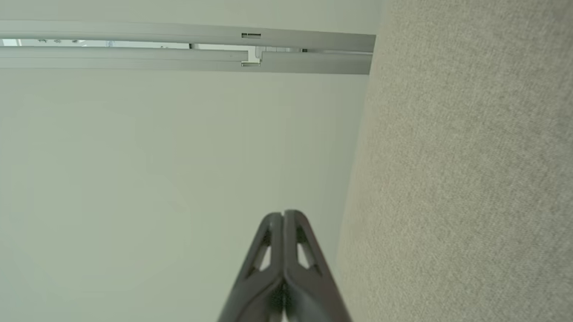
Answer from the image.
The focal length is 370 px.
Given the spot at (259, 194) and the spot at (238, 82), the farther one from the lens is the spot at (259, 194).
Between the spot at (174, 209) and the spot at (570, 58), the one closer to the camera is the spot at (570, 58).
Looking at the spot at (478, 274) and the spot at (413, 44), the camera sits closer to the spot at (478, 274).
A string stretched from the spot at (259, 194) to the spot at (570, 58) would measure 719 mm.
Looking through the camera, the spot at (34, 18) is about 646 mm away.
